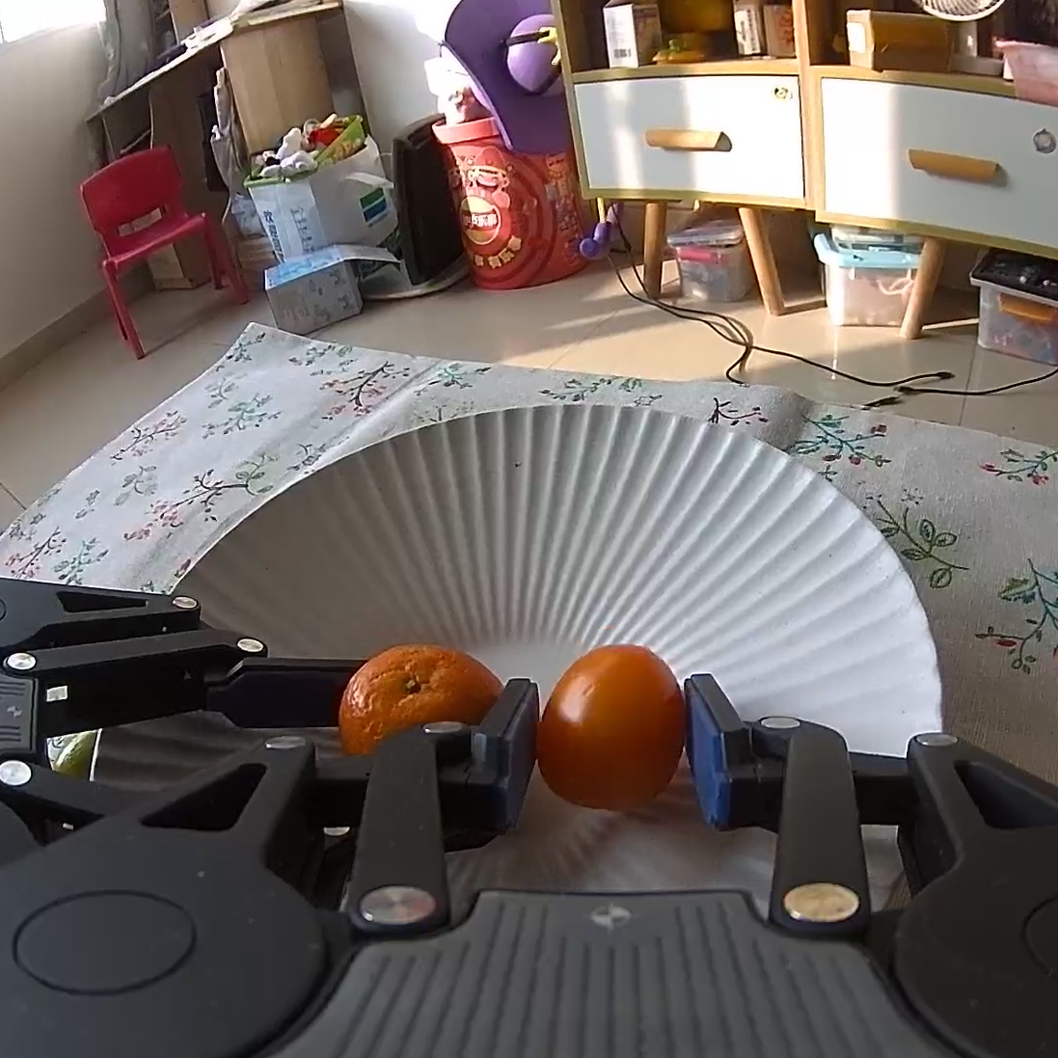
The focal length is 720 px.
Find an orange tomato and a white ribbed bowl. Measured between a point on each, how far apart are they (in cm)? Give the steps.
Orange tomato: at (610, 727), depth ≈ 12.4 cm
White ribbed bowl: at (519, 536), depth ≈ 21.9 cm
Gap in the image plane ≈ 4.3 cm
Depth gap = 21.9 − 12.4 = 9.5 cm
Straight-line distance = √(gap in the image plane² + depth gap²) = √(4.3² + 9.5²) = 10.4 cm
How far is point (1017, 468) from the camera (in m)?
0.234
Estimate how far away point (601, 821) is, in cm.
15.6
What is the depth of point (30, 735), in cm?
9.9
